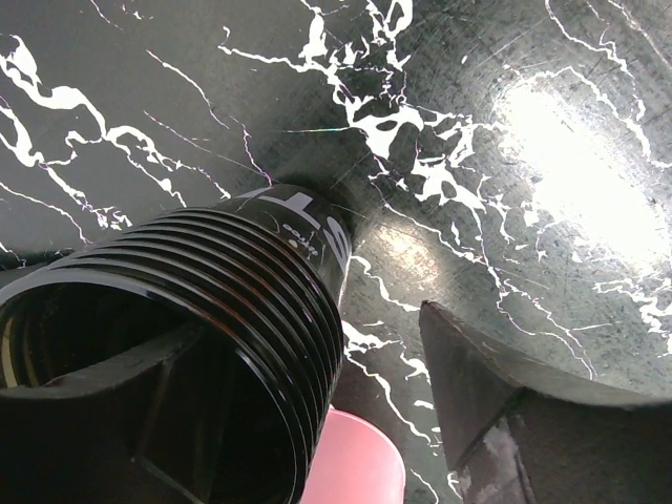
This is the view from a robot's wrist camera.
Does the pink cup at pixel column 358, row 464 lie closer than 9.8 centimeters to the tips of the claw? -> no
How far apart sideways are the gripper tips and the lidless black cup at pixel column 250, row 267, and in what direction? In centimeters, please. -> 2 centimeters left
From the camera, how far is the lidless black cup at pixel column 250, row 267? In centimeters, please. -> 11 centimeters
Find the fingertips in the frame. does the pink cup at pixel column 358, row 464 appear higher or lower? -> lower
